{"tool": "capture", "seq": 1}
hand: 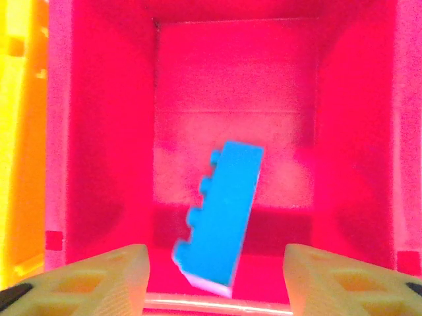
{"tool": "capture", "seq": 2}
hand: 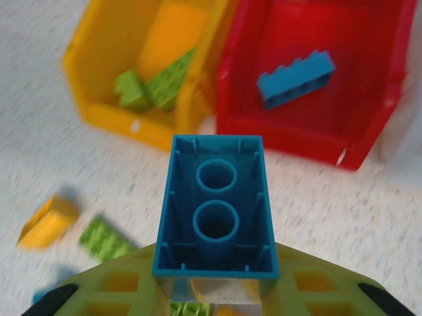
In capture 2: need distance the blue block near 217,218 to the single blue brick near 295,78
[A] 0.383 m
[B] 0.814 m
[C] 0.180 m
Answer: [C]
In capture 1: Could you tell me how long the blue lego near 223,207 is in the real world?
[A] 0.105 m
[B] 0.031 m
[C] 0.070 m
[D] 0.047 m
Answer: [C]
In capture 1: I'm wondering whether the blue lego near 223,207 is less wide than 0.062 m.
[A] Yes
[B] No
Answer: [A]
